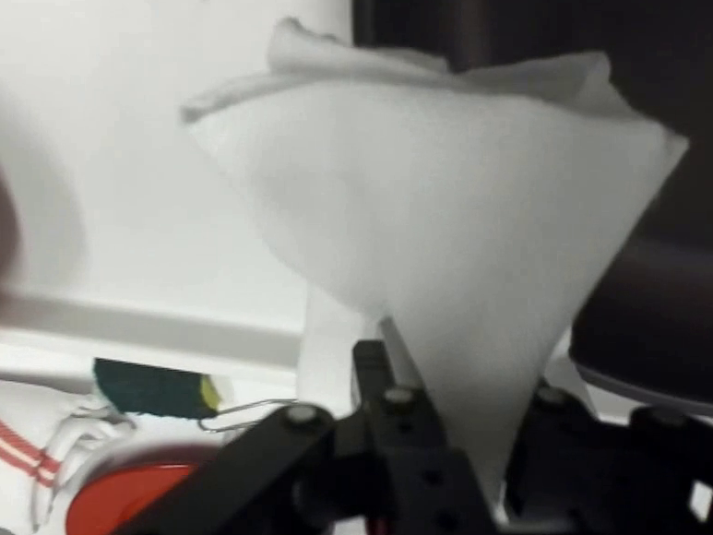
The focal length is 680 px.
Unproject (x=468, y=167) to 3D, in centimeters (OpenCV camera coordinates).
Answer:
(2.4, -2.2, 14.9)

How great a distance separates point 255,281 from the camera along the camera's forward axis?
342 millimetres

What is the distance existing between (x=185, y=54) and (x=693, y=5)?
0.188 meters

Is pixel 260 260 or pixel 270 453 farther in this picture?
pixel 260 260

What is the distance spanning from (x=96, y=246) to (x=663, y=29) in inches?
10.57

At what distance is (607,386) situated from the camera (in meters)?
0.271

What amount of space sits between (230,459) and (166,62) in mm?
216

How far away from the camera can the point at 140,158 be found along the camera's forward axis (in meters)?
0.307

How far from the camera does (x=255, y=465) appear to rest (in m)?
0.104

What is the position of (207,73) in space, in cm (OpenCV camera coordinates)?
(-6.2, -8.0, 27.9)

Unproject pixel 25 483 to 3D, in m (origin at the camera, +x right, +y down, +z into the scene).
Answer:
(-0.225, 0.147, 0.440)

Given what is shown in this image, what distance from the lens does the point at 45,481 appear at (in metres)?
0.440

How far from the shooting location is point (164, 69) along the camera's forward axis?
11.06 inches

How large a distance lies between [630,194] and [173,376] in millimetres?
285

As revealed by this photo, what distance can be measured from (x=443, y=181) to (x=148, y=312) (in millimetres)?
250

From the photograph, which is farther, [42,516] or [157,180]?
[42,516]

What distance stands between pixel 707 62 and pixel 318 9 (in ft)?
0.465

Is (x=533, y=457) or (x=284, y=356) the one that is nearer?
(x=533, y=457)

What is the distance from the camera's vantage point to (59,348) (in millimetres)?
351

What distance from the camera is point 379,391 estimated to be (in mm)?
133

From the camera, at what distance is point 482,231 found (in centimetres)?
14.7

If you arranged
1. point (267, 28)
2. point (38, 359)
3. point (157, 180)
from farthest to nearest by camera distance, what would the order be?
point (38, 359) → point (157, 180) → point (267, 28)

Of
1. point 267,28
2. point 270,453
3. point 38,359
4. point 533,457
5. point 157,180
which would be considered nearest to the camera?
point 270,453
